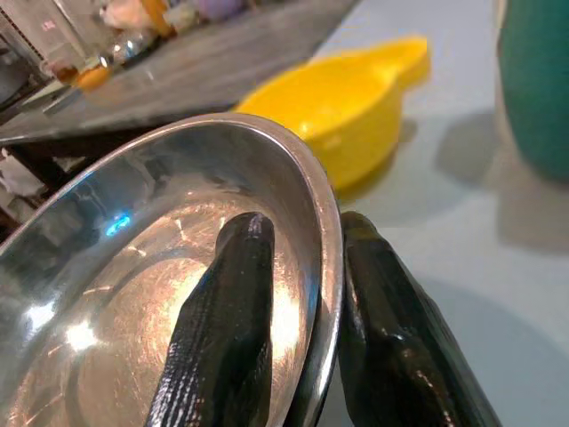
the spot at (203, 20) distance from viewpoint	0.888 metres
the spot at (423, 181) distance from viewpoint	0.191 metres
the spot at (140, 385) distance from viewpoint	0.132 metres
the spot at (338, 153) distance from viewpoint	0.162 metres
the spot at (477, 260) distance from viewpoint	0.145 metres
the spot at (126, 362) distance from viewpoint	0.141 metres
